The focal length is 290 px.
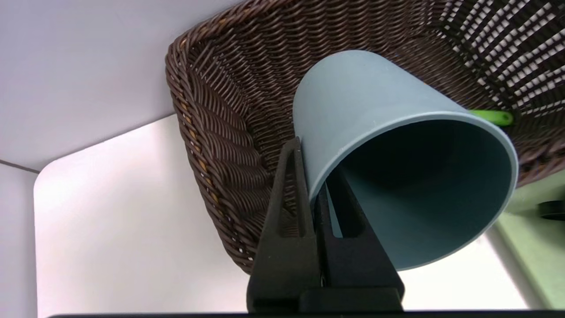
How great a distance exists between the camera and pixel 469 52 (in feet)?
0.922

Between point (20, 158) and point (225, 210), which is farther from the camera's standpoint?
point (20, 158)

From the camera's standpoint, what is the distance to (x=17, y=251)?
0.951 ft

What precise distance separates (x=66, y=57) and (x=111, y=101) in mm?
63

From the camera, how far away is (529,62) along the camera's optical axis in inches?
9.35

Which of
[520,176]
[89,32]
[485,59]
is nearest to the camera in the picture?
[520,176]

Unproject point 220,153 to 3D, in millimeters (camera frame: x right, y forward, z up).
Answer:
(-42, 204, 2)

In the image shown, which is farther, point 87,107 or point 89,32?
point 87,107

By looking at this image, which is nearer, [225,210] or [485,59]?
[225,210]

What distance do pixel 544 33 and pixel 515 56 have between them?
0.086 feet

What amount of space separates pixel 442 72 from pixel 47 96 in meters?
0.372

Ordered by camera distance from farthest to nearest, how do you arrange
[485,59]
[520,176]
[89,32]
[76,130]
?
[76,130]
[485,59]
[89,32]
[520,176]

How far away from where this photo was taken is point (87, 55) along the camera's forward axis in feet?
0.735

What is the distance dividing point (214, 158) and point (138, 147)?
172 mm

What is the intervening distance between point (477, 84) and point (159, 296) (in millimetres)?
369

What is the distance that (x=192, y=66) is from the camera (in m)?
0.223

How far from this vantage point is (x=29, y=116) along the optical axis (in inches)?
10.23

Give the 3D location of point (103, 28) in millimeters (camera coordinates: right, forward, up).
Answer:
(-130, 208, 95)

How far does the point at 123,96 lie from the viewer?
27.9 cm

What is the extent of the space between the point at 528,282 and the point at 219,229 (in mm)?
251

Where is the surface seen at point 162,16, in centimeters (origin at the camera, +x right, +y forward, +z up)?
(-8.9, 21.5, 10.7)

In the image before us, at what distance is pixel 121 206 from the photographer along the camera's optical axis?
30.1cm

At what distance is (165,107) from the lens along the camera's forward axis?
315mm
